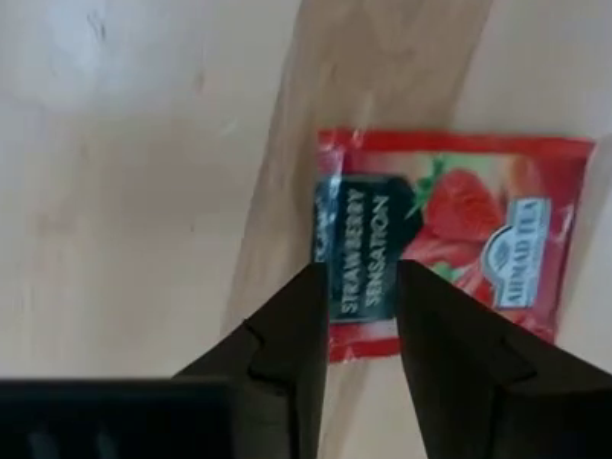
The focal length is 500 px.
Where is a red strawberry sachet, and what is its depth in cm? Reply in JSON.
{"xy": [455, 202], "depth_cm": 13.5}
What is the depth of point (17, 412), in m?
0.035
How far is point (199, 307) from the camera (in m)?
0.140
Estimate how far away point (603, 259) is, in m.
0.149
